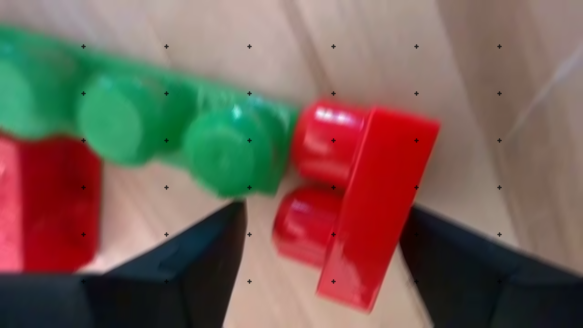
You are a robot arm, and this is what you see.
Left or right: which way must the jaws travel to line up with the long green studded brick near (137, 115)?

left

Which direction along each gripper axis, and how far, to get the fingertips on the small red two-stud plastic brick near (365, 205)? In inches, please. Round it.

0 to the right, 1 up, 1 back

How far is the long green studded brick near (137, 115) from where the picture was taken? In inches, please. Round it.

3

